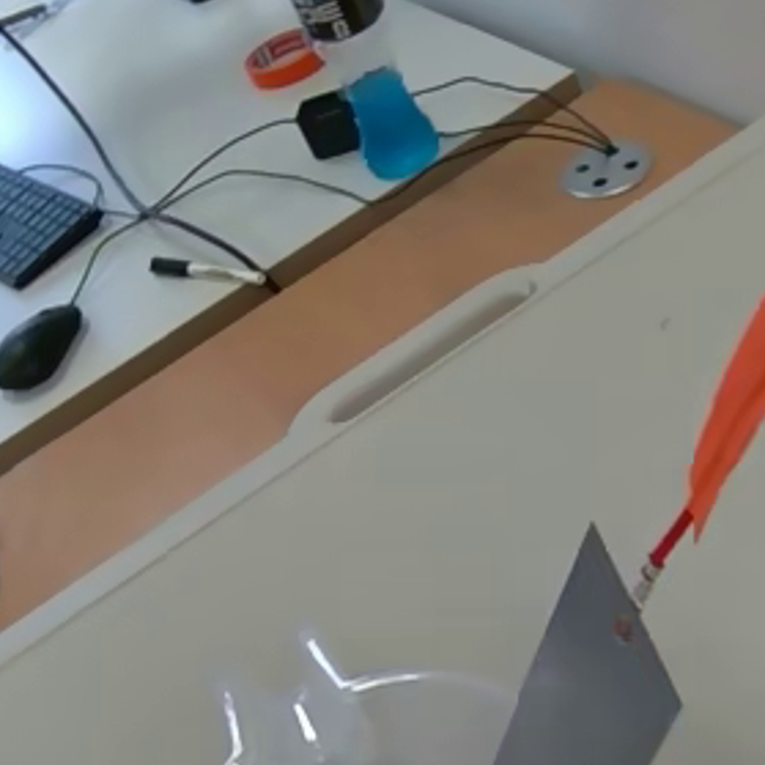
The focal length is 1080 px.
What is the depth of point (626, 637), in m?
0.178
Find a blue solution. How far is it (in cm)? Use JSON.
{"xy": [398, 138], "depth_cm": 95.0}
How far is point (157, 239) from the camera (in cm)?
100.6
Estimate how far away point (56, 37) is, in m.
1.453
